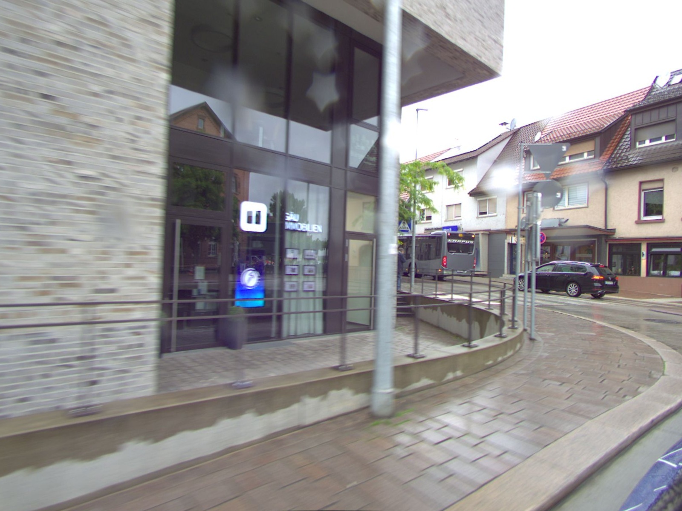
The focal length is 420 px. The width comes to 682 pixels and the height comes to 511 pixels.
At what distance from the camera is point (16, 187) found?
3.67 meters

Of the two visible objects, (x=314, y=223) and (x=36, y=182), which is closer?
(x=36, y=182)

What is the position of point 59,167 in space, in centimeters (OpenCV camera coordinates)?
(-264, -80, 391)

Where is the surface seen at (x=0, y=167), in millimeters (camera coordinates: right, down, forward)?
(-2948, -728, 3591)

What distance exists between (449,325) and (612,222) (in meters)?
16.6

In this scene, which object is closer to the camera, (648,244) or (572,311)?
(572,311)

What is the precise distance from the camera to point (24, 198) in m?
3.72

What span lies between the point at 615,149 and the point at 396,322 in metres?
19.5

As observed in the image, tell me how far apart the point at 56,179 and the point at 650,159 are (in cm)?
2530

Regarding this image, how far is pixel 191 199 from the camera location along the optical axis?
9.22 meters

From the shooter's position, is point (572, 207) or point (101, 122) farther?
point (572, 207)

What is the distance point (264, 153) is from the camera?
9.05 metres

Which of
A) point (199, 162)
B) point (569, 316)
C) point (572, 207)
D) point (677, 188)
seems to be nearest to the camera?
point (199, 162)

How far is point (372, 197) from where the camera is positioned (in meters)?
11.9

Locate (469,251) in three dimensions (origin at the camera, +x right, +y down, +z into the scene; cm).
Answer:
(800, -24, 2664)

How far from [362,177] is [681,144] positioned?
1868 cm

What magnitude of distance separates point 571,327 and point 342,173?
5985 mm

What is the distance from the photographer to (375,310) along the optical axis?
11.4 m

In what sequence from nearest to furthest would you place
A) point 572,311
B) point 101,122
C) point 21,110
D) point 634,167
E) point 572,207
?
point 21,110 → point 101,122 → point 572,311 → point 634,167 → point 572,207

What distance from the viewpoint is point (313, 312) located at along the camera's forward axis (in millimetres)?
10367

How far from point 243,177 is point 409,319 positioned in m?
7.11

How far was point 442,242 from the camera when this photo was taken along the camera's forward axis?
26.3 metres

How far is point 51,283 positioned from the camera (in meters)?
3.87
